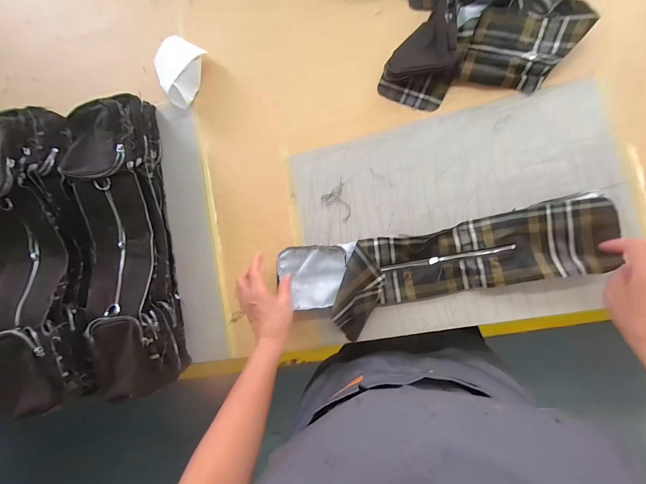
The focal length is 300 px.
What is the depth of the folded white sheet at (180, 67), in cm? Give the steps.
Endpoints: (201, 48), (173, 104)
Real span ≈ 12.6 cm
Apparent span = √((201 − 173)² + (104 − 48)²) = 63 px
Depth = focal length × real span ÷ apparent span = 300 × 12.6 ÷ 63 = 60.0 cm
